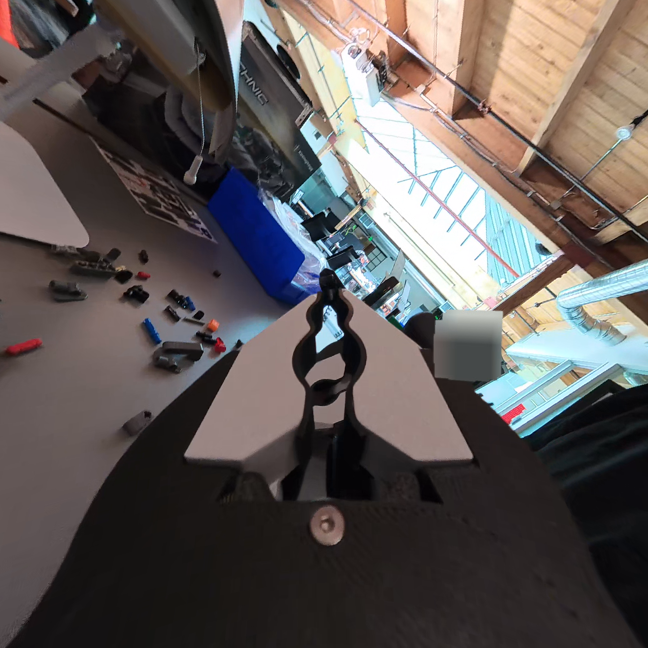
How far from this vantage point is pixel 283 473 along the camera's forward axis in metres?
0.07

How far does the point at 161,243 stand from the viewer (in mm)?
359

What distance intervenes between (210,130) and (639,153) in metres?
3.89

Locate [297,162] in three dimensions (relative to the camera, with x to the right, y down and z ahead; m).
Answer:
(-0.065, -0.387, 0.704)

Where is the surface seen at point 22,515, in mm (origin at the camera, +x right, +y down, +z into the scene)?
(-118, 75, 116)

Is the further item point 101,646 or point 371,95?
point 371,95

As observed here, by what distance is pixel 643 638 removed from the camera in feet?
0.53

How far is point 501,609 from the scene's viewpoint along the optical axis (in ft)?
0.13

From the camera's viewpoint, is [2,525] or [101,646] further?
[2,525]

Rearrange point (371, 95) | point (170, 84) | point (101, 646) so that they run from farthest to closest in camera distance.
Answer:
point (371, 95) → point (170, 84) → point (101, 646)

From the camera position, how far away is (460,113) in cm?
403.4

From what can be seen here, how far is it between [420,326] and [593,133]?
409.2 cm

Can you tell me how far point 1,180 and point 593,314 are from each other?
643.2 centimetres

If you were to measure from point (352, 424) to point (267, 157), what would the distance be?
718 millimetres

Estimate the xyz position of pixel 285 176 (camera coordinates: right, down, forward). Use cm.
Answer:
(-9.5, -36.0, 71.6)

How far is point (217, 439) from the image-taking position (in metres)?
0.07

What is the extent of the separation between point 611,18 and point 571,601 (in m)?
3.36

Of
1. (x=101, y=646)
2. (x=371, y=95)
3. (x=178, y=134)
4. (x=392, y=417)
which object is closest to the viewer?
(x=101, y=646)

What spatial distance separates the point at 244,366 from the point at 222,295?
0.33 meters

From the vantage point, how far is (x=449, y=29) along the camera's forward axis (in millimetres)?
3382

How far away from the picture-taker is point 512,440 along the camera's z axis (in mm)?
66

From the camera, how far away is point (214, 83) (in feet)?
0.85

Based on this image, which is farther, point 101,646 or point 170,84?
point 170,84
